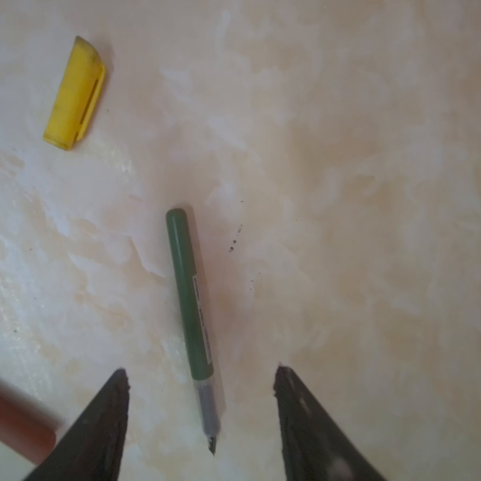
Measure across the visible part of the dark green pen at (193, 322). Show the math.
True size ≈ 12.6 cm
Opposite edges: (173, 209), (215, 447)
Size in pixels = √((215 − 173)² + (447 − 209)²) = 242 px
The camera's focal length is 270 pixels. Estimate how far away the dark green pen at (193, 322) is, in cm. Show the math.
Depth = focal length × true size ÷ size in pixels = 270 × 12.6 ÷ 242 = 14.1 cm
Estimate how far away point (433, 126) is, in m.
0.158
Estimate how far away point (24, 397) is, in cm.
12.9
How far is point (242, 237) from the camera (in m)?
0.142
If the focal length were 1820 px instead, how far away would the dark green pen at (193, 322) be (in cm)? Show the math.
Depth = focal length × true size ÷ size in pixels = 1820 × 12.6 ÷ 242 = 94.8 cm
